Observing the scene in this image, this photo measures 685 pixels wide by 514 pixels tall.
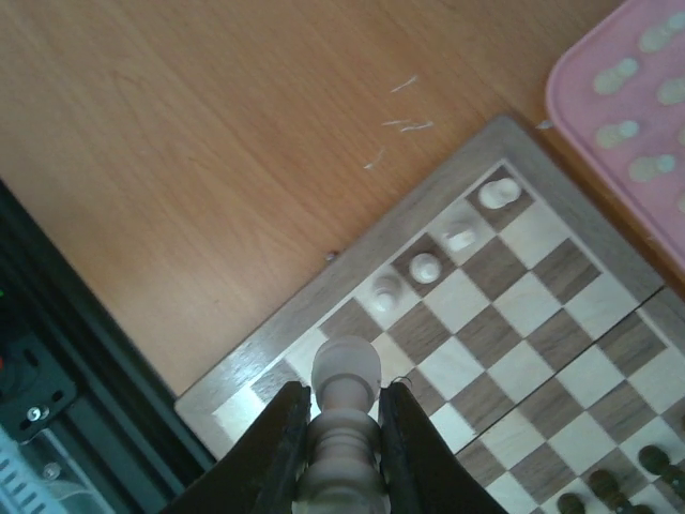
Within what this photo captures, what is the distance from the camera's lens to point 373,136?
0.286 meters

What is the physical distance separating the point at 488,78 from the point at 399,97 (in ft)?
0.196

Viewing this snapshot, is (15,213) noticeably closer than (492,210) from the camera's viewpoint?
No

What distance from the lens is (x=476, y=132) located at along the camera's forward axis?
0.257 metres

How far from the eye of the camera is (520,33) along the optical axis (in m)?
0.274

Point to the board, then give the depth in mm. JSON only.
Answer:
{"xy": [324, 290], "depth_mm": 269}

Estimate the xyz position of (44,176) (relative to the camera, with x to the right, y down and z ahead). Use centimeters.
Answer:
(-22.3, -6.0, 31.0)

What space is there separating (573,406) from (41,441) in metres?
0.385

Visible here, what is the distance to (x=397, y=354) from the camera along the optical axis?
266mm

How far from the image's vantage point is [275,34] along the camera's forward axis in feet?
0.948

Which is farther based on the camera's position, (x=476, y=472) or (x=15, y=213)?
(x=15, y=213)

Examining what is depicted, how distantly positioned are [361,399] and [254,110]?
0.248m

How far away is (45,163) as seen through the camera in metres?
0.310

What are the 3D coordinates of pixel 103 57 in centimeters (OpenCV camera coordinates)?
(-17.5, -14.5, 30.2)

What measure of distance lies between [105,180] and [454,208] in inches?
9.82

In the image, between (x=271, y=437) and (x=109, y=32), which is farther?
(x=109, y=32)

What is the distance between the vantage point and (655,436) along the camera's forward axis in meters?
0.254

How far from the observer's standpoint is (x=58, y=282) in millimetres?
317
